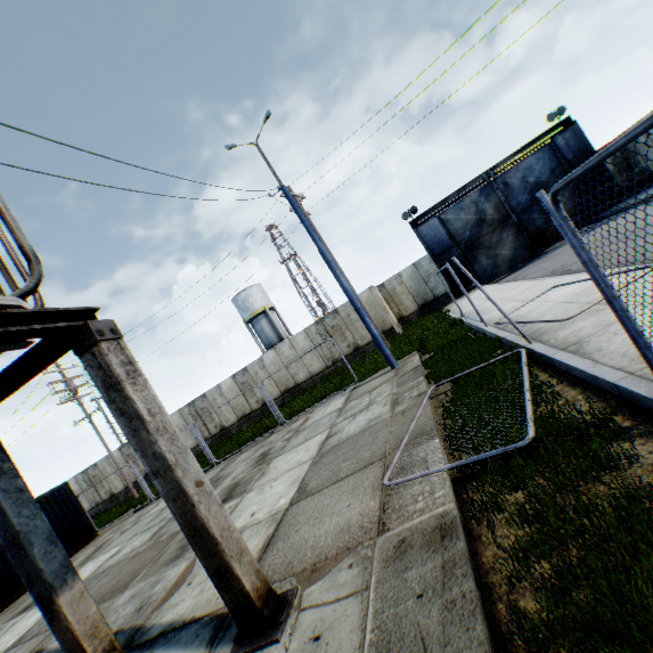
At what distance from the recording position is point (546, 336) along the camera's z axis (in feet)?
22.4

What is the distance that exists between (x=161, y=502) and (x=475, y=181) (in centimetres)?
2538

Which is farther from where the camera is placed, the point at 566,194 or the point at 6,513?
the point at 566,194

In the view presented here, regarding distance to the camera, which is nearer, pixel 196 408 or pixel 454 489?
pixel 454 489

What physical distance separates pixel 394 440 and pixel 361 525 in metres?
2.20

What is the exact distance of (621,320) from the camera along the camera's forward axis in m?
3.34

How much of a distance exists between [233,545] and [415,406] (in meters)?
4.80

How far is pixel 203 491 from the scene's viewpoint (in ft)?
11.9

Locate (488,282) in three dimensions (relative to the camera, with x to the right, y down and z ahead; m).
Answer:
(10.63, -2.88, 24.05)

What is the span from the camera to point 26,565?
3979mm

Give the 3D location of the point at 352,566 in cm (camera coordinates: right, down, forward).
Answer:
(26, 243, 365)

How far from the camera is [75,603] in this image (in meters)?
4.04

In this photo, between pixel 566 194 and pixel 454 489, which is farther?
pixel 566 194

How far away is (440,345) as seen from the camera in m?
12.3

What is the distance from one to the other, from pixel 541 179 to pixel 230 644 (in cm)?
2704

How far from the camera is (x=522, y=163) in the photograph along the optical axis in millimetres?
23110

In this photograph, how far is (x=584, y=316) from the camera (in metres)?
6.70

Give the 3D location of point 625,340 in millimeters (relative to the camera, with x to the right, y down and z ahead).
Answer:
(3983, 191, 4873)

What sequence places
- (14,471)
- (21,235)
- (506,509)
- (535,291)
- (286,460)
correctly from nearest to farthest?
(506,509)
(21,235)
(14,471)
(286,460)
(535,291)

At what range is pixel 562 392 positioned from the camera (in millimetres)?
4919

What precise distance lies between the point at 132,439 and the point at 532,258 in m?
25.2

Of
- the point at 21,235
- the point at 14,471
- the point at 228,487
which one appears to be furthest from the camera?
the point at 228,487

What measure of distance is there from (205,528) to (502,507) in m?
2.74
